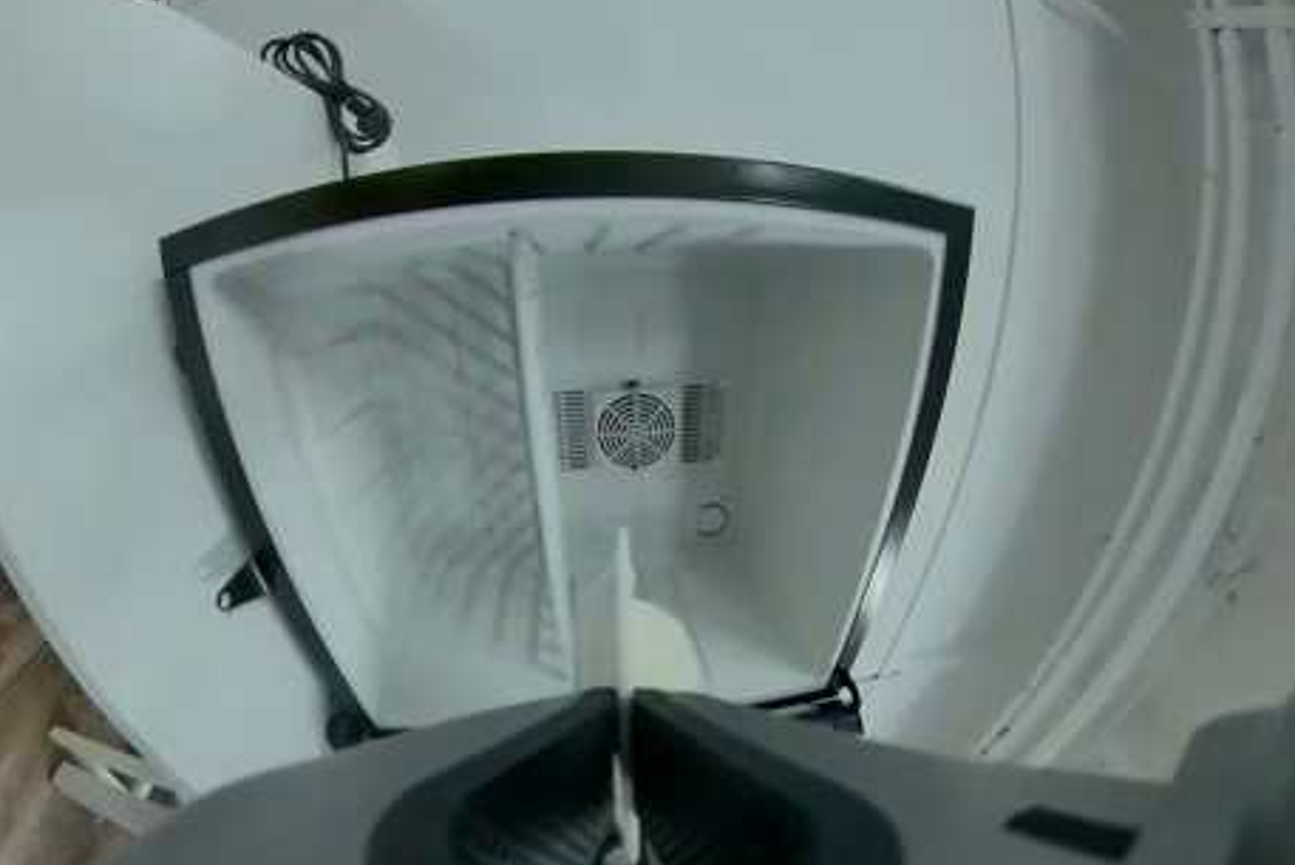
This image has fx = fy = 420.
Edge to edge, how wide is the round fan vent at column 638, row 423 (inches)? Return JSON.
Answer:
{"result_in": 3.2}
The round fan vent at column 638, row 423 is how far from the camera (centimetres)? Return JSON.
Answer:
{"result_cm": 43.1}
